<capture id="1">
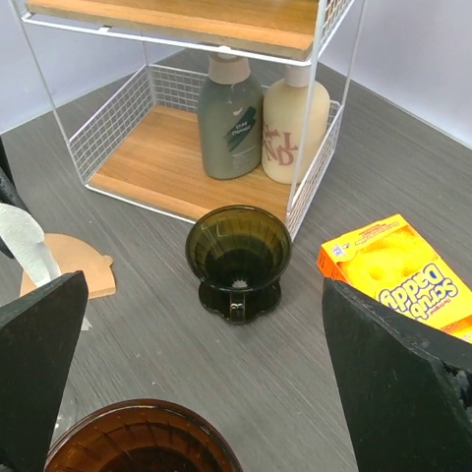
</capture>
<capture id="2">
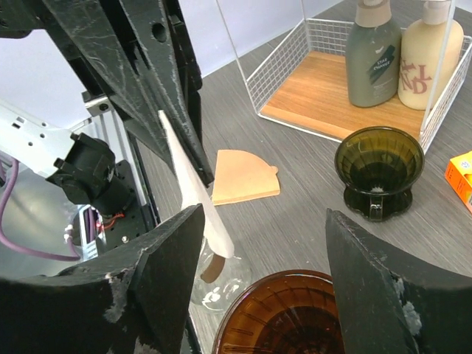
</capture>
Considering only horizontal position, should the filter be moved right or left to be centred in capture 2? left
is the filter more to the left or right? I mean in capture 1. left
